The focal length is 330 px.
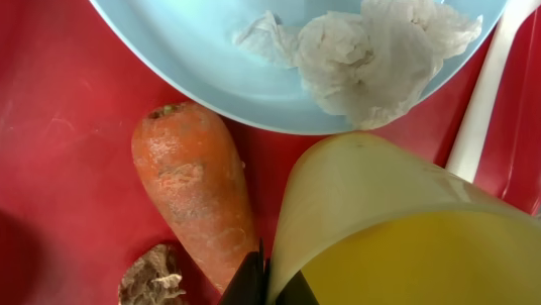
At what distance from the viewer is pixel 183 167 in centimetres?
10.4

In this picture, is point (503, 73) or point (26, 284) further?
point (503, 73)

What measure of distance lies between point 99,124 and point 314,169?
3.30 inches

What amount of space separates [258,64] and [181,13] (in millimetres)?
34

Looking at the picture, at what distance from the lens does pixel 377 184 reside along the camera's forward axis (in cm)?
8.9

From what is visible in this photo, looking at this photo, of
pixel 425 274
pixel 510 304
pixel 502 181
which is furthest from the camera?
pixel 502 181

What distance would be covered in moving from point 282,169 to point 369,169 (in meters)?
0.058

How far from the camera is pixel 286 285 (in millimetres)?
71

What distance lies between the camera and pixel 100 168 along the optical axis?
130 millimetres

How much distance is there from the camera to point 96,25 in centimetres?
11.5

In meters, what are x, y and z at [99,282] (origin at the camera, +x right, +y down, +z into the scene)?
(-0.076, 0.058, 0.145)

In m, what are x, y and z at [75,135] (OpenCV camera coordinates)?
(-0.074, -0.006, 0.124)

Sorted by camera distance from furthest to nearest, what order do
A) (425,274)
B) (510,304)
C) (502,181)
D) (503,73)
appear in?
(502,181), (503,73), (425,274), (510,304)

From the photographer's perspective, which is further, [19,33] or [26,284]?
[26,284]

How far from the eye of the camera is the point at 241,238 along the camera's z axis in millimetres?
123

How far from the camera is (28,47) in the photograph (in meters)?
0.111

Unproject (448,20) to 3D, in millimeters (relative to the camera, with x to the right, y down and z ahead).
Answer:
(69, -51, 126)

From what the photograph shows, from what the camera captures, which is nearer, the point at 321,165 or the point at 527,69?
the point at 321,165

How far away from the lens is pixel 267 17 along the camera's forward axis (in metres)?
0.129

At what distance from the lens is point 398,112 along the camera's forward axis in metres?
0.126

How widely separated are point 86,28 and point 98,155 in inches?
1.84

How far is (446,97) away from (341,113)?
76 millimetres

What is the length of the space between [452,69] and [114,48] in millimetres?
134
